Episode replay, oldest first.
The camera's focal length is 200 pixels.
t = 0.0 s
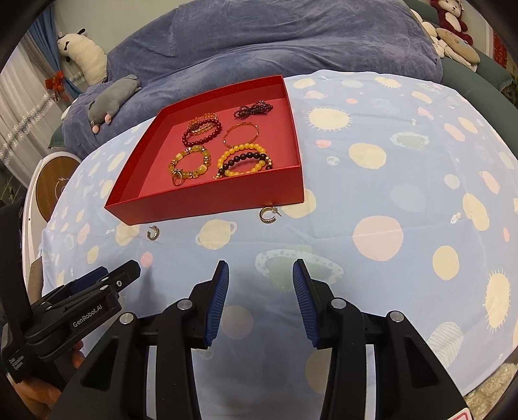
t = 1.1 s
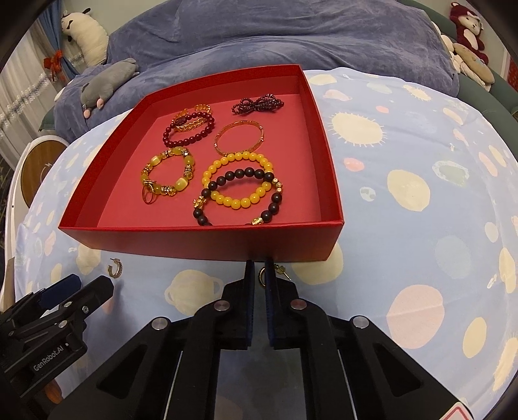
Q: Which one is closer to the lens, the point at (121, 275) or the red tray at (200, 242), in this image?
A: The red tray at (200, 242)
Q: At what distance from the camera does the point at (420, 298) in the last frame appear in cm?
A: 9.6 cm
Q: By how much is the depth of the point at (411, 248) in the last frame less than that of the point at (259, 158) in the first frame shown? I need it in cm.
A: 11.1 cm
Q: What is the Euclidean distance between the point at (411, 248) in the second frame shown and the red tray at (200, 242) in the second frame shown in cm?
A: 14.3 cm
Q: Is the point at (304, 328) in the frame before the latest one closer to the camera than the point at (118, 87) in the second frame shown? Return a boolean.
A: True
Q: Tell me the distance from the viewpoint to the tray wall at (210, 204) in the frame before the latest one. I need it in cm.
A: 19.5 cm
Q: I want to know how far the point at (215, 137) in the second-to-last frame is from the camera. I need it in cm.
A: 29.3 cm
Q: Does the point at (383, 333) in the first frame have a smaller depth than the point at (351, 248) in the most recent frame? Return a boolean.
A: True
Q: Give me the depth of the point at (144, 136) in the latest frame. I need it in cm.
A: 25.2 cm
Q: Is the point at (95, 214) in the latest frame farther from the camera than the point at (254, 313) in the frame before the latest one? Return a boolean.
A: True
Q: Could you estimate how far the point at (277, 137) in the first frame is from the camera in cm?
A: 25.6 cm
